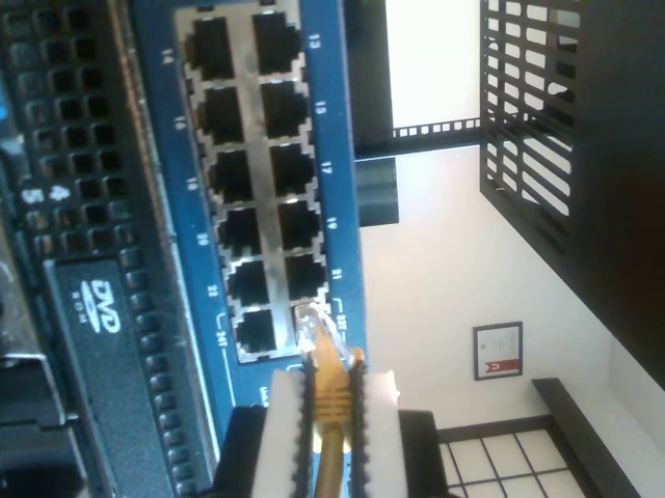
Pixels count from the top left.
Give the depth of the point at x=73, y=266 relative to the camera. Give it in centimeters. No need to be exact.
14 centimeters or so.
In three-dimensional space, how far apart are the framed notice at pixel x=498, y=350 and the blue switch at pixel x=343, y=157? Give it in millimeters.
The distance is about 4054 millimeters.
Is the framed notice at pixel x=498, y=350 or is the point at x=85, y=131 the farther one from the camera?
The farther one is the framed notice at pixel x=498, y=350.
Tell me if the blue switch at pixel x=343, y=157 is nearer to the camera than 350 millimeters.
yes
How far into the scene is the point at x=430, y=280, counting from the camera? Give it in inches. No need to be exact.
About 137 inches.
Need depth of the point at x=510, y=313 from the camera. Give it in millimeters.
I'd say 3682 millimeters.
